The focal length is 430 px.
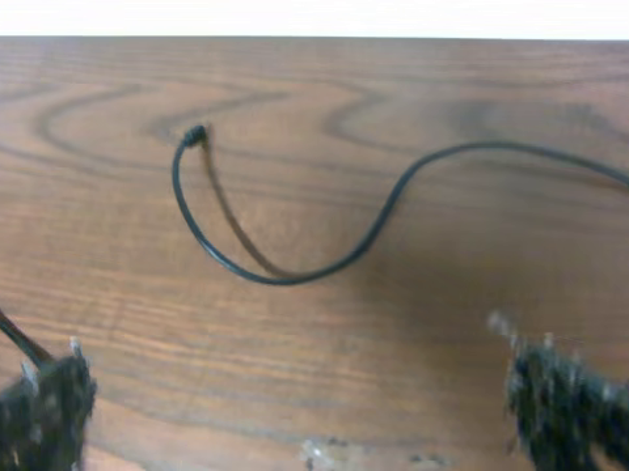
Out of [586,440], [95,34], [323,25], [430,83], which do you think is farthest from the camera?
[95,34]

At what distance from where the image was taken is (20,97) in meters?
0.35

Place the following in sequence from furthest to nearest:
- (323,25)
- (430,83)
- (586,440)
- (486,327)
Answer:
(323,25) → (430,83) → (486,327) → (586,440)

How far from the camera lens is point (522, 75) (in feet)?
1.03

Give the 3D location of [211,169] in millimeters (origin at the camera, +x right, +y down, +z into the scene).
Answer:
(-74, -48, 302)

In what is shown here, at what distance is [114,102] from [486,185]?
0.29 meters

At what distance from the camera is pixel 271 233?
0.28m

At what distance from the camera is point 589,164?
0.921 ft

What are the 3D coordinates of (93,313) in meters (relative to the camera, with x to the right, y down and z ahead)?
(-0.141, 0.050, 0.263)

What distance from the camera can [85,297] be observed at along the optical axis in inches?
10.53

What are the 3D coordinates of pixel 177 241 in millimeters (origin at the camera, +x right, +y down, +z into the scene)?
(-92, 4, 280)

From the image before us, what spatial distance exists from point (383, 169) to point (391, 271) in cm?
7.3

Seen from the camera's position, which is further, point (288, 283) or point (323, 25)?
point (323, 25)

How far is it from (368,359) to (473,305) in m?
0.07

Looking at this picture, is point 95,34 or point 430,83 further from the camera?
point 95,34

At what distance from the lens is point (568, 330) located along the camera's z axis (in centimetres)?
23.9

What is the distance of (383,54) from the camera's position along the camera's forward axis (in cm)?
33.4

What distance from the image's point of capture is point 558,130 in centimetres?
29.3

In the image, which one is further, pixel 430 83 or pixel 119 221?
pixel 430 83

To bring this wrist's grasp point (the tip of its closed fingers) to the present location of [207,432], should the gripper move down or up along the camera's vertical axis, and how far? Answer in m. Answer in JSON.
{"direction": "down", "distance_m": 0.074}

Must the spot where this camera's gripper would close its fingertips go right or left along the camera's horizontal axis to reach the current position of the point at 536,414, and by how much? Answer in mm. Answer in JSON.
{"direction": "right", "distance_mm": 50}

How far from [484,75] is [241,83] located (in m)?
0.18

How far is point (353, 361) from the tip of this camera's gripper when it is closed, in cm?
15.2

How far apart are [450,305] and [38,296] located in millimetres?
262

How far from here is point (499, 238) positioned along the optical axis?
0.26 metres

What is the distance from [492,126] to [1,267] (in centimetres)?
35.4

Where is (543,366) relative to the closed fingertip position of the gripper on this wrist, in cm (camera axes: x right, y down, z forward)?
(5.2, -0.8, -0.8)
